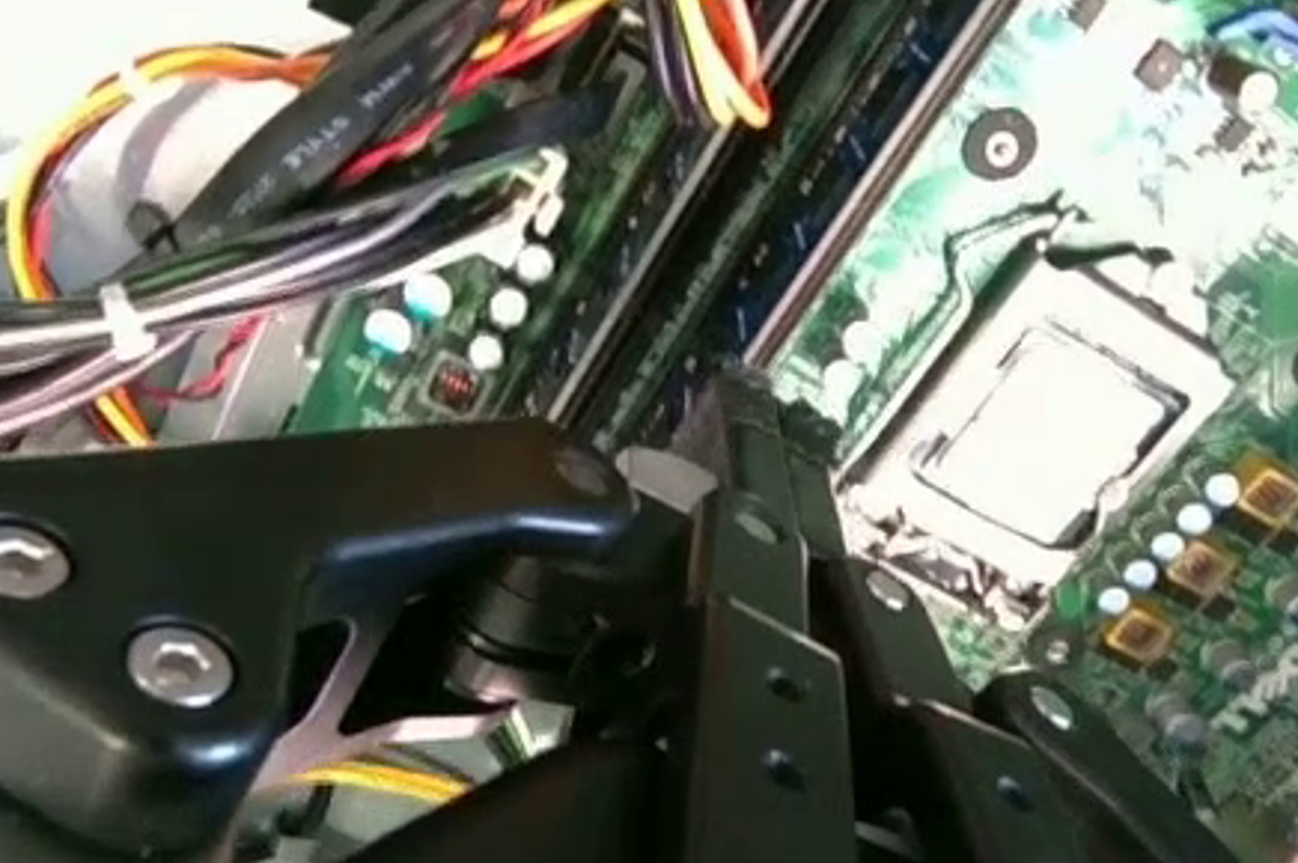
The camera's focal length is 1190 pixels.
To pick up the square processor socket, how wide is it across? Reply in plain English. About 2.1 inches, judging by the image.
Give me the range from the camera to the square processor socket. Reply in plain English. Estimated at 8.2 inches.
